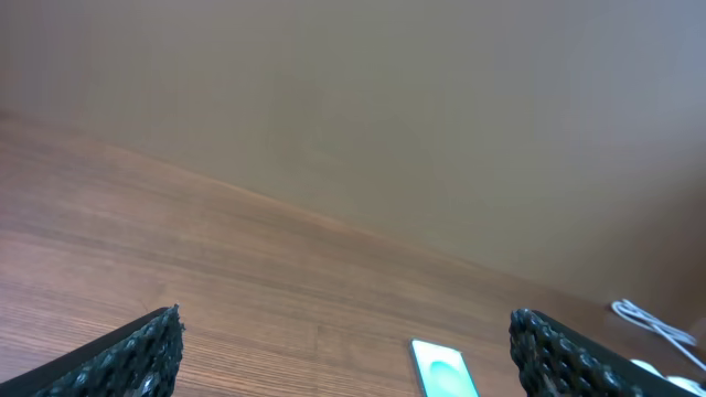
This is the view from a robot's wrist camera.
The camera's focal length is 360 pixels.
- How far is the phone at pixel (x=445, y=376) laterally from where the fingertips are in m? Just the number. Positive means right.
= +0.101
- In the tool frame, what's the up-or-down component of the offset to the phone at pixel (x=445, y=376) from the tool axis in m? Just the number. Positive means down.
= +0.276
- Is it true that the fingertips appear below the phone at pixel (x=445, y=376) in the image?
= no
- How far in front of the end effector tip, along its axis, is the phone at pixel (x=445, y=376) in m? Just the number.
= 0.196
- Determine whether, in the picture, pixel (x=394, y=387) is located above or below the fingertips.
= below
